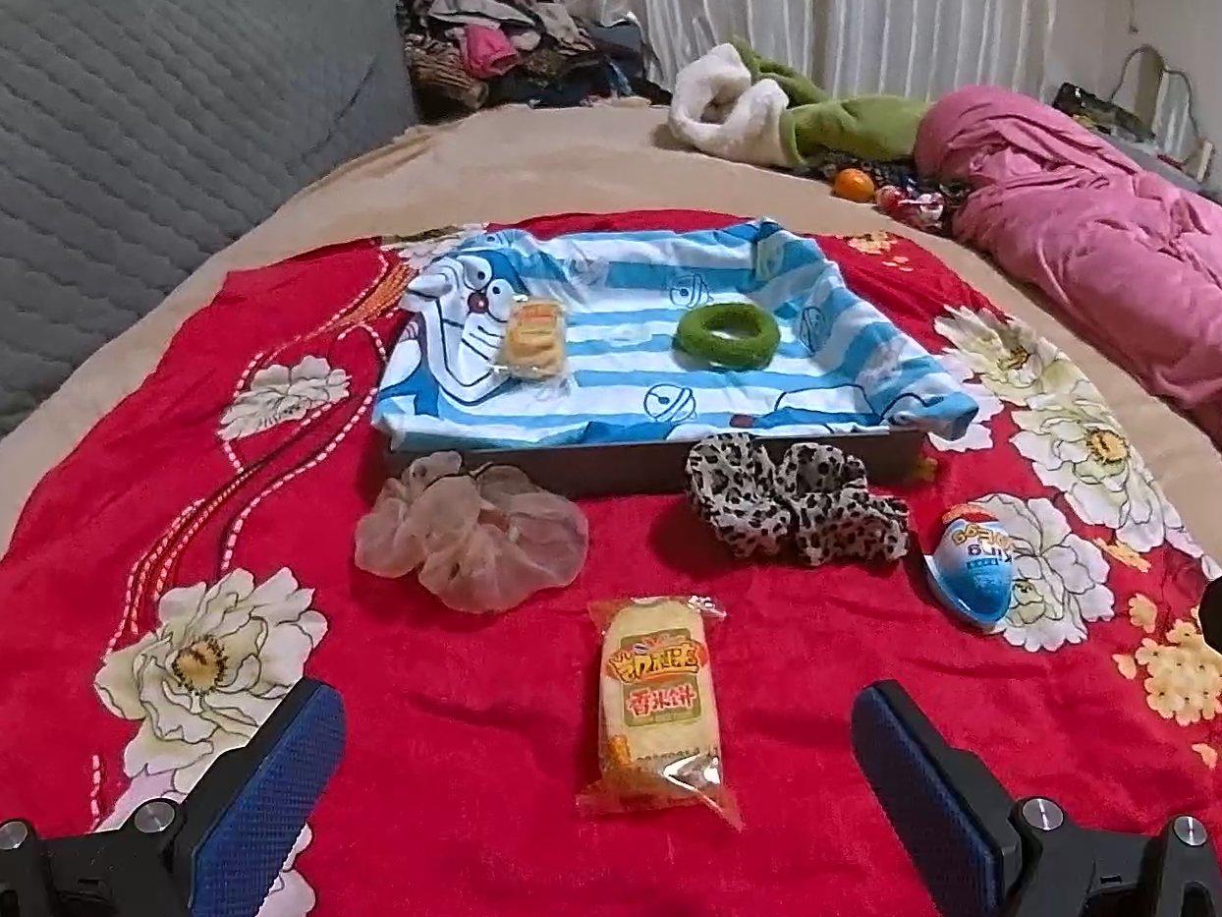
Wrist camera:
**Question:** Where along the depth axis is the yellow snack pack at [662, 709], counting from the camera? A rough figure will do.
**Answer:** 8 inches

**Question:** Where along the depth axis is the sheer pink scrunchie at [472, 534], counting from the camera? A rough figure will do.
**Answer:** 10 inches

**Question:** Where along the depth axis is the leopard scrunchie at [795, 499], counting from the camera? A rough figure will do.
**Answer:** 11 inches

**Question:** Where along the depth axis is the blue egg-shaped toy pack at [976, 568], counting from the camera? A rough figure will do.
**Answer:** 9 inches

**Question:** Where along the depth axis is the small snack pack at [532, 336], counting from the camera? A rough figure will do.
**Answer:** 15 inches

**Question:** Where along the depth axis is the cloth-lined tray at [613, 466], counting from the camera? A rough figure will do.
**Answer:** 12 inches

